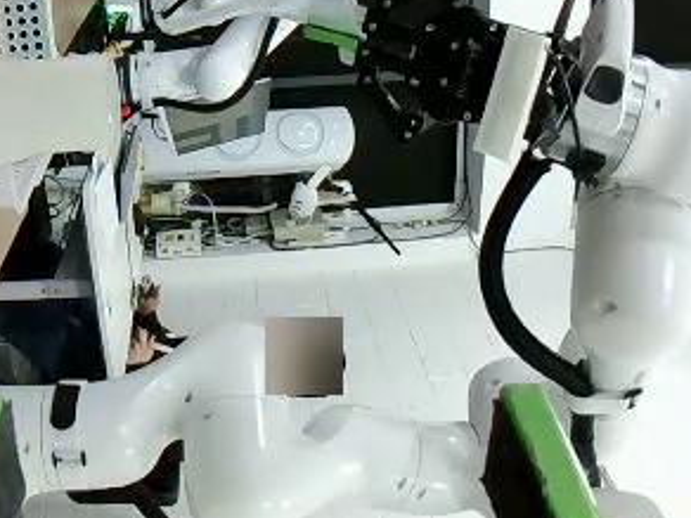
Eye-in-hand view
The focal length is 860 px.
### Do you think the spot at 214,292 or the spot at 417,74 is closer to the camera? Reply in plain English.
That's the spot at 417,74.

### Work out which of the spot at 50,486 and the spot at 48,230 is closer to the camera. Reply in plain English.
The spot at 50,486 sits closer.

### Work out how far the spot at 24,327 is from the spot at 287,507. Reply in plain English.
I get 5.9 feet.

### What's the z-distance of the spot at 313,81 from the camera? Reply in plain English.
It's about 15.3 feet away.

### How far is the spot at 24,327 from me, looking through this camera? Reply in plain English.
Maybe 7.7 feet.

